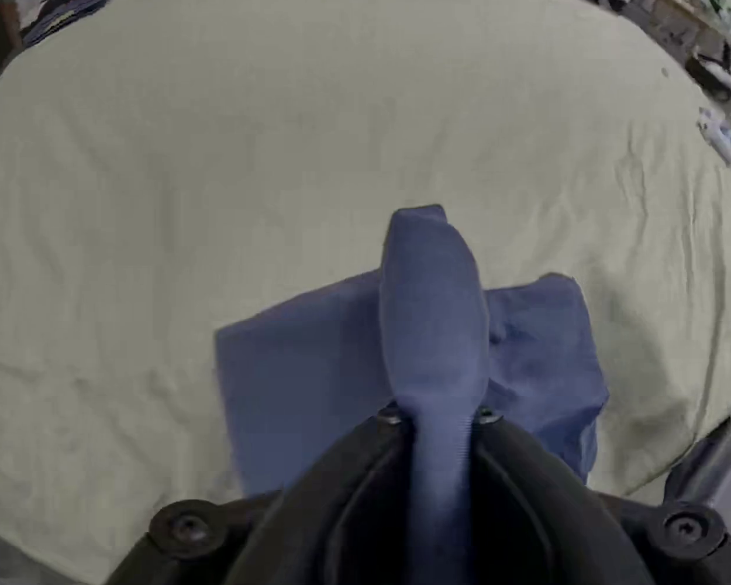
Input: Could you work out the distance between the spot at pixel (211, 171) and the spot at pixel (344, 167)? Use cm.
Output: 13.2 cm.
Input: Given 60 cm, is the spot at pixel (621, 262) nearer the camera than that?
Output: Yes.
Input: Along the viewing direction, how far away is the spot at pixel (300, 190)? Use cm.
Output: 28.9 cm.
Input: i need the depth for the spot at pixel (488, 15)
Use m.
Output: 0.470 m.
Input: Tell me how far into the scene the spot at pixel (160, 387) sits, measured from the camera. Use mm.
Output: 225 mm.
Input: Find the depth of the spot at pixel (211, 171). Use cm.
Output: 29.1 cm.
